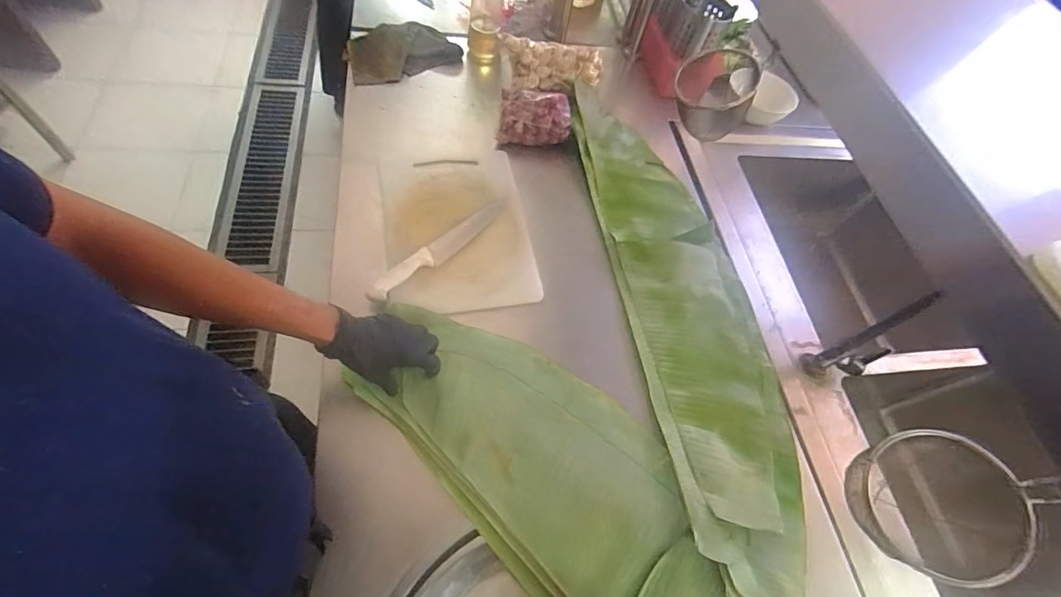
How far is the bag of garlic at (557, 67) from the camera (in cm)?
96.2
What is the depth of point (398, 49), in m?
0.967
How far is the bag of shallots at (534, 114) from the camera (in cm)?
91.8
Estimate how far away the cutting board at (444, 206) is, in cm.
79.8
